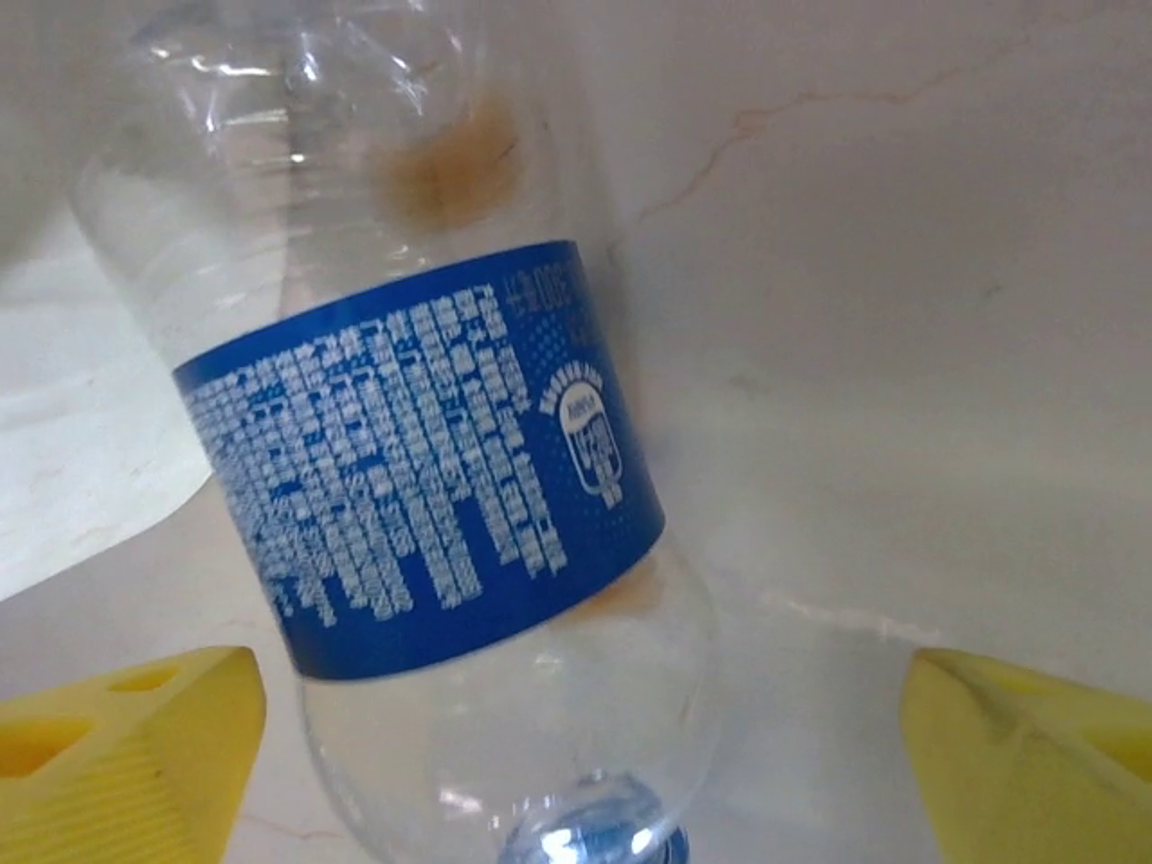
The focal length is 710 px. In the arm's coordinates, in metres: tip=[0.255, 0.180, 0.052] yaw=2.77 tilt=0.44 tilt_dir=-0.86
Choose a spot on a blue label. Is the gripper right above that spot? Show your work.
Blue label: pixel (422, 524)
Where the gripper would land: (661, 568)
Gap right in the image ≈ -0.013 m
Gap up in the image ≈ 0.027 m
Image right, in the arm's axes = (cos(yaw), sin(yaw)) = (cos(2.77), sin(2.77)) = (-0.932, 0.363)
Image up, in the arm's axes = (-sin(yaw), cos(yaw)) = (-0.363, -0.932)
Move = gap right × image right + gap up × image up = -0.013 × (-0.932, 0.363) + 0.027 × (-0.363, -0.932) = (0.002, -0.030) m
New position = tip + move = (0.255, 0.180) + (0.002, -0.030) = (0.257, 0.150) m
Length of the move = √(0.002² + (-0.030)²) = 0.030 m
Lined up (within 0.02 m)? 0.030 ≥ 0.02, so no
